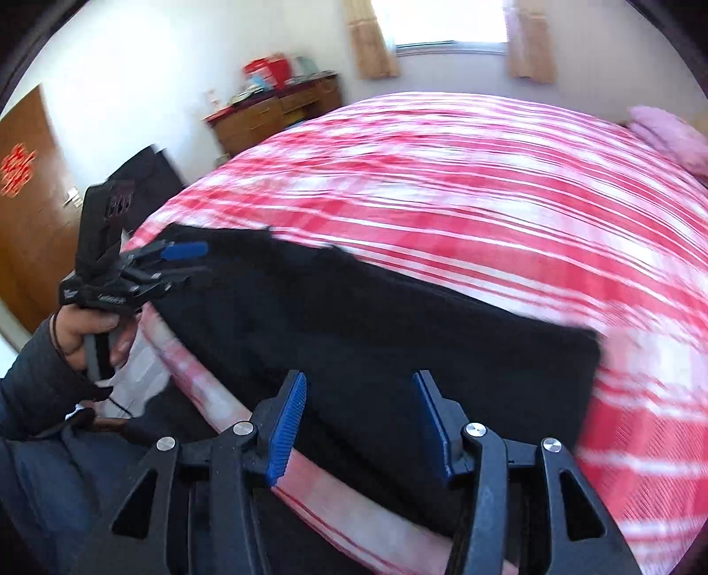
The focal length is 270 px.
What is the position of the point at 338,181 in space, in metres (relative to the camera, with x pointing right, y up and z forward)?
(-0.032, 0.202, 0.416)

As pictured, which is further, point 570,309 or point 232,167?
point 232,167

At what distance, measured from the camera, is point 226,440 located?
0.07 meters

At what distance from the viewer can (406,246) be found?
273 mm

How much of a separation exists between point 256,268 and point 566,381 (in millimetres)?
323

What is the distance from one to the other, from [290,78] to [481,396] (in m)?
2.94

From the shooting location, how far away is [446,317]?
203mm

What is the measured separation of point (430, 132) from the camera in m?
0.53

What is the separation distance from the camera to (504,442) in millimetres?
67

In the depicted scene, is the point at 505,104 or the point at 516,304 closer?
the point at 516,304

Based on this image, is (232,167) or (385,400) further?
(232,167)

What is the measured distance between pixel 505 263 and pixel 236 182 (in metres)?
0.57

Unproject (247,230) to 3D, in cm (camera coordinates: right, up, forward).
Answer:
(-15.8, 10.5, 36.0)

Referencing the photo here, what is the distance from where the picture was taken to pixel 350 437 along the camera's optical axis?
0.17 metres

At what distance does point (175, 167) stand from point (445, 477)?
7.685ft

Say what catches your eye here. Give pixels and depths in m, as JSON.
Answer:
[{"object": "bed", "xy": [508, 198], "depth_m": 0.296}]

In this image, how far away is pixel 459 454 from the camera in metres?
0.07

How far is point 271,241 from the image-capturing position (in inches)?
12.83
